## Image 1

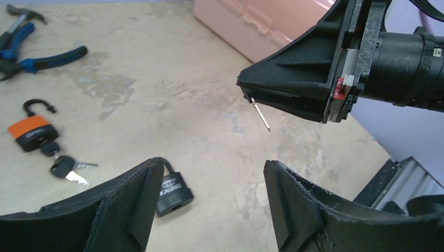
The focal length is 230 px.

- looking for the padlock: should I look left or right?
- left
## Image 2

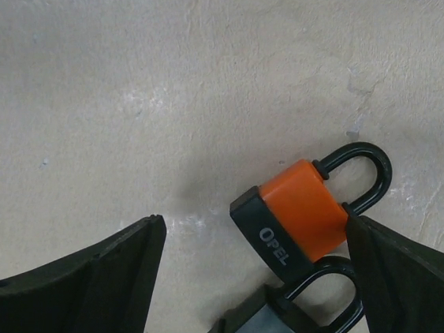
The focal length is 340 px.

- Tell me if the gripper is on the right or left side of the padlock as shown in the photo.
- left
